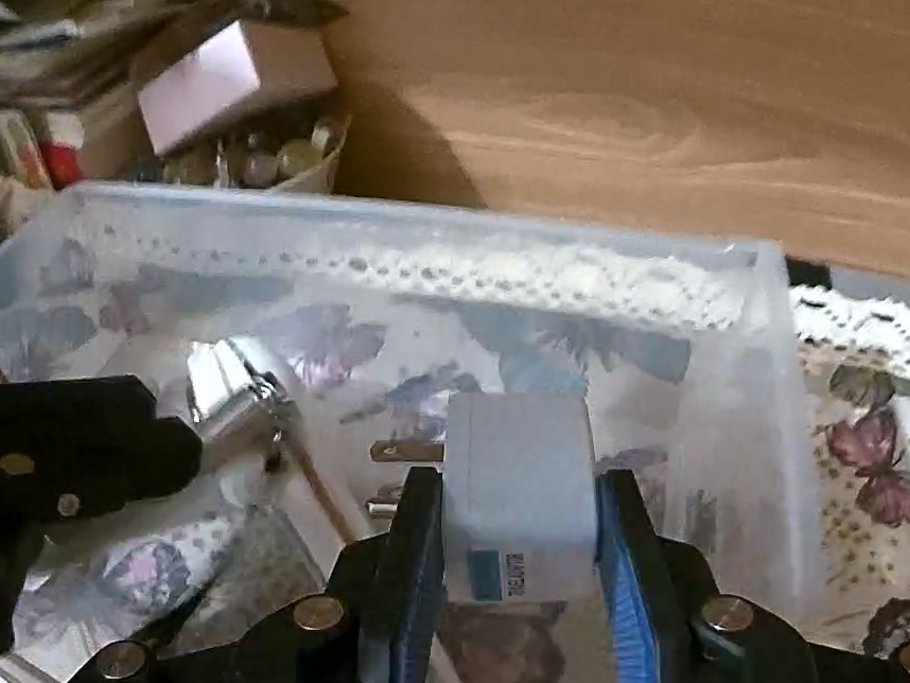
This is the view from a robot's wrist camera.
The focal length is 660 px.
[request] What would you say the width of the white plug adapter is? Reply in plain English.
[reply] I'd put it at 0.026 m.
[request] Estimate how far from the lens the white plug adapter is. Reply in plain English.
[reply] The camera is 0.115 m from the white plug adapter.
